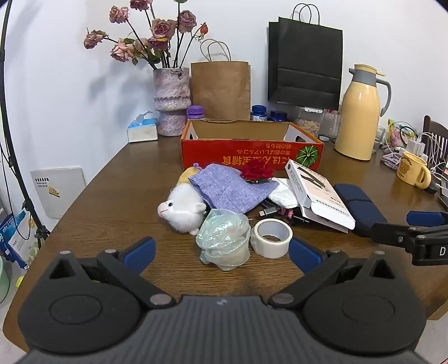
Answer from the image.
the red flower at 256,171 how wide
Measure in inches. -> 1.5 inches
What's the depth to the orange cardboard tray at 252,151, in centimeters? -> 43.5 centimeters
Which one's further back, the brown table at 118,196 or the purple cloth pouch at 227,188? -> The brown table
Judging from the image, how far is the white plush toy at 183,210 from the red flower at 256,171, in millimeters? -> 144 millimeters
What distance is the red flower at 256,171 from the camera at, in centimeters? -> 34.1 centimeters
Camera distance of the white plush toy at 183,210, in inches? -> 10.2 inches
